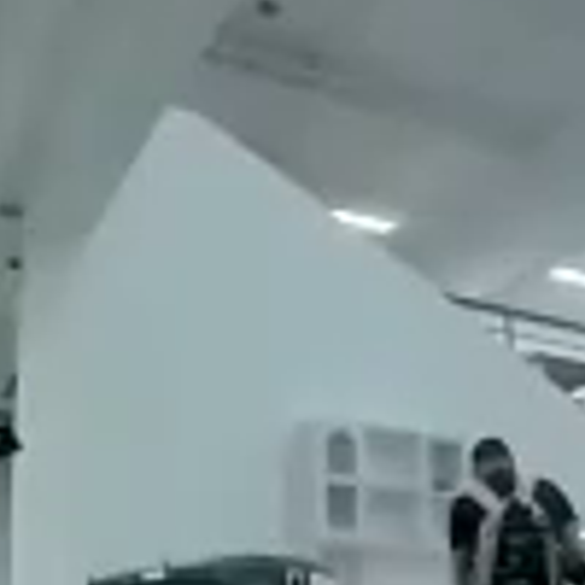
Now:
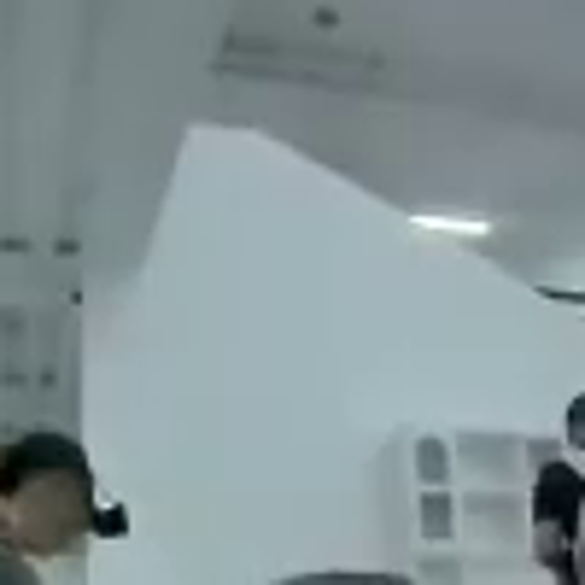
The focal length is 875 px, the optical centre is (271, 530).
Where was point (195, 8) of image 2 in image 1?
[196, 1]
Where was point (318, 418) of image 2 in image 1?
[240, 403]
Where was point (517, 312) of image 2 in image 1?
[431, 318]
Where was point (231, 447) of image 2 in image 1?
[153, 427]
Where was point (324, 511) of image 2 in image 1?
[237, 494]
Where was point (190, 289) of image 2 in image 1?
[127, 266]
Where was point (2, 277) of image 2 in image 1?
out of view
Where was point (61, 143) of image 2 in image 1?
[25, 110]
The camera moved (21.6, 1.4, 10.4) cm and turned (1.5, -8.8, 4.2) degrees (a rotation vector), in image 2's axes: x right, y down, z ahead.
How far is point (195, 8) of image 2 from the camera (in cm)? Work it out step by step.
In image 1: (196, 1)
Lens distortion: too large to triangulate
Estimated depth ≈ 195.0 cm
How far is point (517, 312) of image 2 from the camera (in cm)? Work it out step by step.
In image 1: (431, 318)
Lens distortion: too large to triangulate
Estimated depth ≈ 447.4 cm
